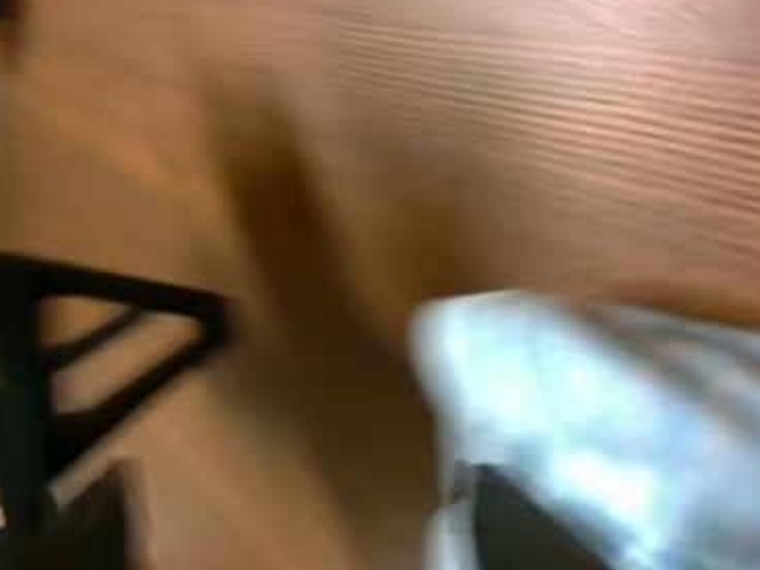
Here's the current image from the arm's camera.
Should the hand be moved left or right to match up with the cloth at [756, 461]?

right

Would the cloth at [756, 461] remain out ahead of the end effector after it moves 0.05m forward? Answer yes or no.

no

